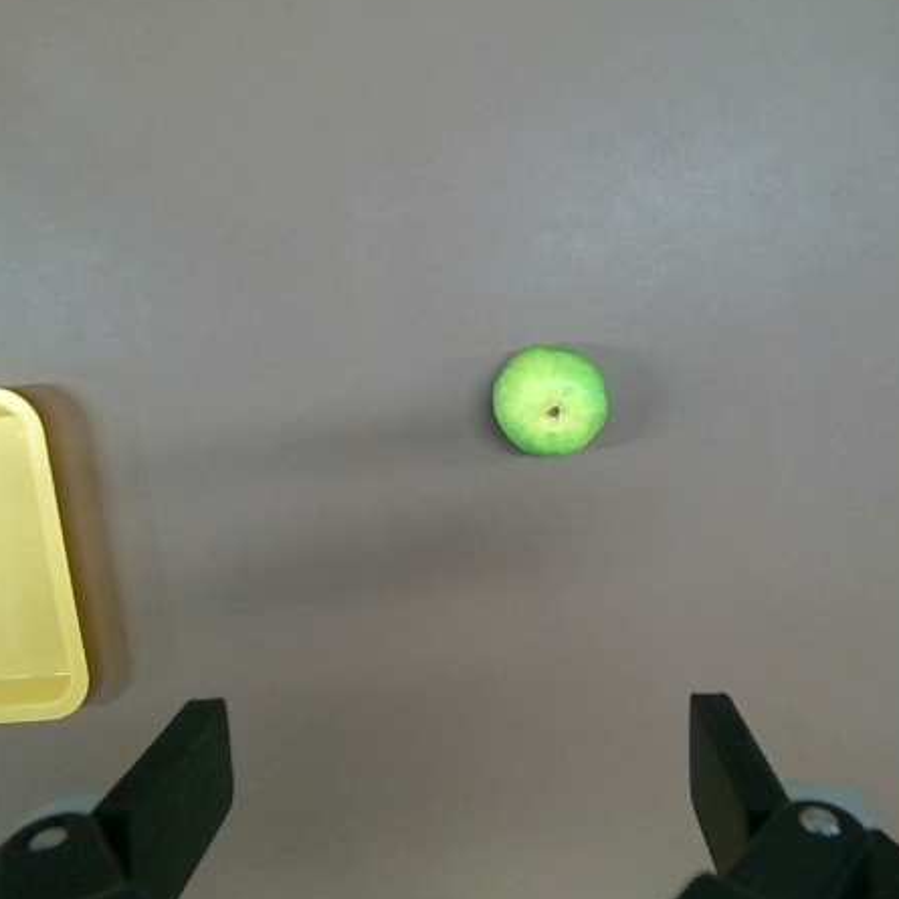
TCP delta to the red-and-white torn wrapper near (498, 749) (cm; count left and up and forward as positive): Not visible
